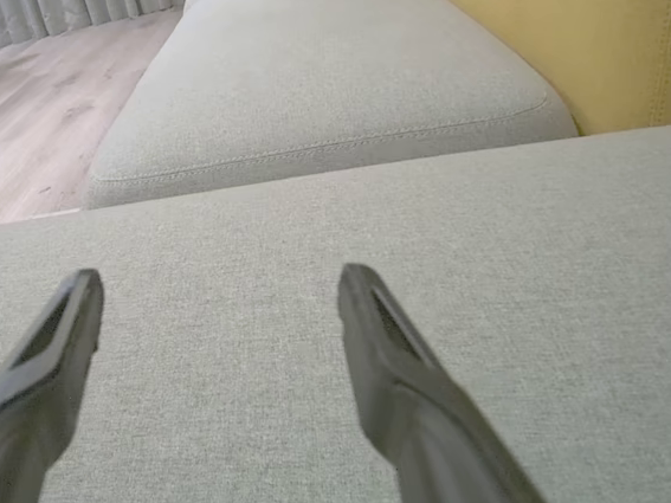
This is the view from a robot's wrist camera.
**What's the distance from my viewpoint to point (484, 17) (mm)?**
974

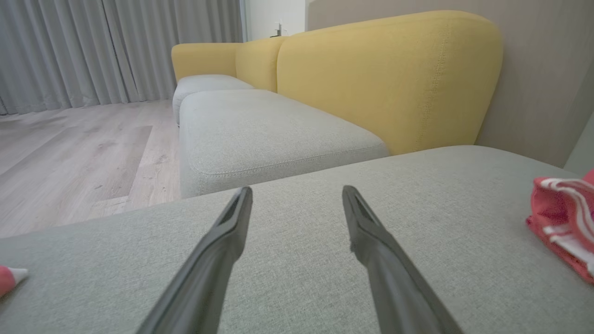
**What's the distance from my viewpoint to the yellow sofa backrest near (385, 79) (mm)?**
689

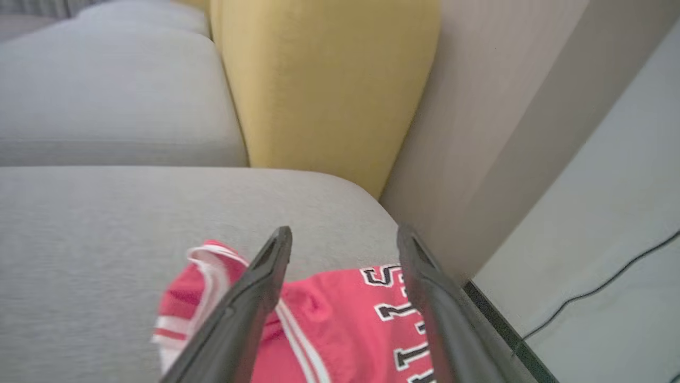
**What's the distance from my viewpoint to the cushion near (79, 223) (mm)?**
221

